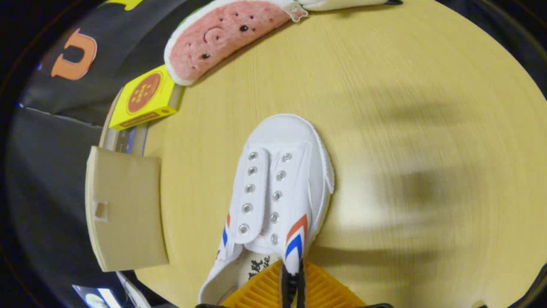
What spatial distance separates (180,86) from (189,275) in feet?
1.482

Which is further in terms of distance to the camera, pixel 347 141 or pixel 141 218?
pixel 141 218

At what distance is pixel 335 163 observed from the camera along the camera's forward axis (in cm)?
17.8

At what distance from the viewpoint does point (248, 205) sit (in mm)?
153

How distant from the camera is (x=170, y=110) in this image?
0.381 metres

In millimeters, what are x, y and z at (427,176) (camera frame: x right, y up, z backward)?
(132, -18, -128)

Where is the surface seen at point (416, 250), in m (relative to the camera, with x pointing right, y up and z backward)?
(0.121, -0.092, -0.112)

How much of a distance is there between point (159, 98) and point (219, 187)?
0.994 ft

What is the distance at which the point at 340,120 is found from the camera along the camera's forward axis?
0.619 ft

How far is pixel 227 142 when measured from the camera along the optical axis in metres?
0.270

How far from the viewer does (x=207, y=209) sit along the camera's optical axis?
0.260 metres

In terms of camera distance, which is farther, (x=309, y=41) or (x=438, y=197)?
(x=309, y=41)

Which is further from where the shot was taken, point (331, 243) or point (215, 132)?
point (215, 132)

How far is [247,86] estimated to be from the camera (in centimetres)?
28.4

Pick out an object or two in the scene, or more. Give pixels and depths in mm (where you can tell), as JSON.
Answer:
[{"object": "white canvas shoe", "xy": [276, 192]}, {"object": "yellow carton", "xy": [145, 98], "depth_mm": 388}, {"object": "beige storage box", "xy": [124, 208]}, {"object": "wooden table", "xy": [420, 104], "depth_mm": 148}, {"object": "watermelon-slice plush", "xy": [226, 32]}]

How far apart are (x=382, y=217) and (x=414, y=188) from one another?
42mm

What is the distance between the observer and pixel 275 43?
29.1 centimetres

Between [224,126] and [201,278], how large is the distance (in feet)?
0.953
